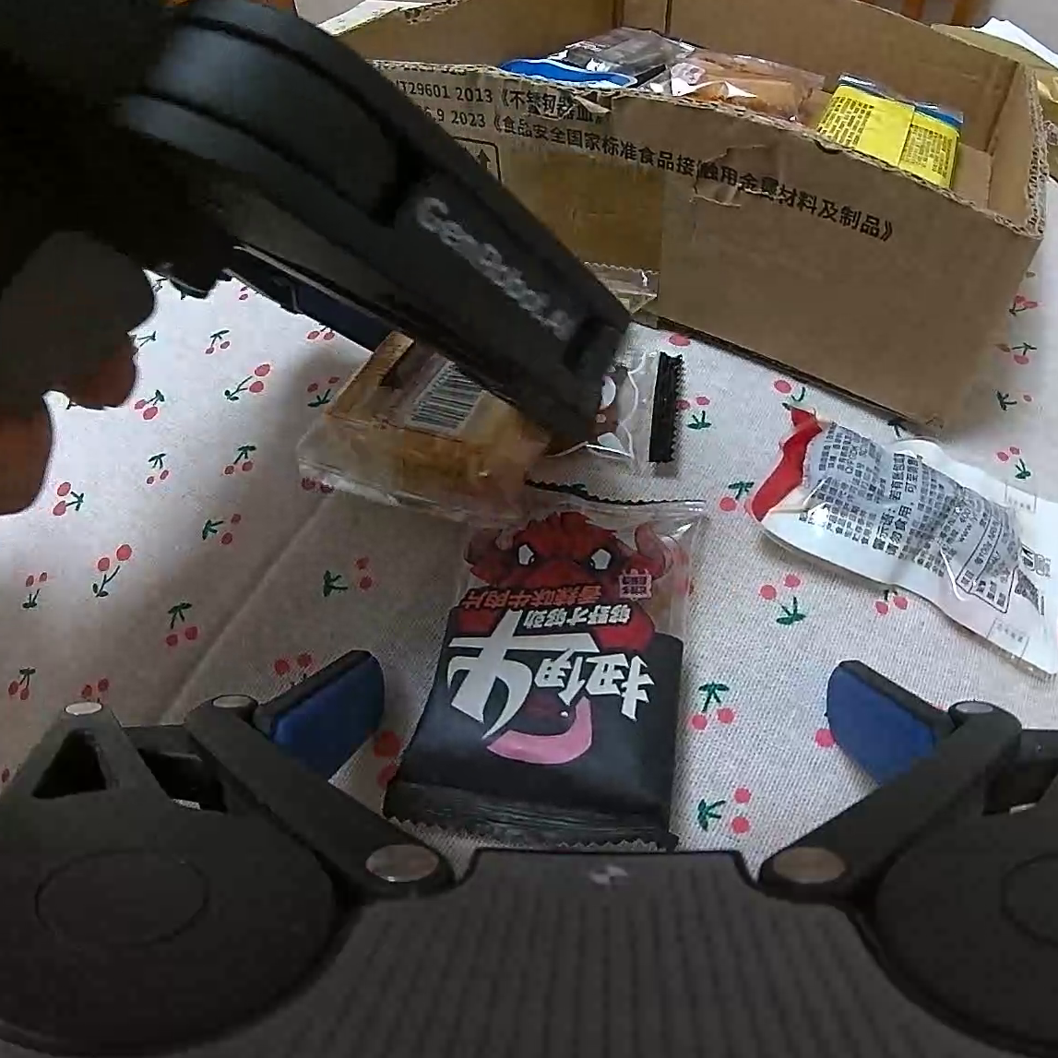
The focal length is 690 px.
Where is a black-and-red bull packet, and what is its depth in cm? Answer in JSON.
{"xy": [546, 736], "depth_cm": 12.7}
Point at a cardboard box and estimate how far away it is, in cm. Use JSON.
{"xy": [797, 249], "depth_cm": 16.9}
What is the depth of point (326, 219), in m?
0.068
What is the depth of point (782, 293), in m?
0.182
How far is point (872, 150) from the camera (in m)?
0.242
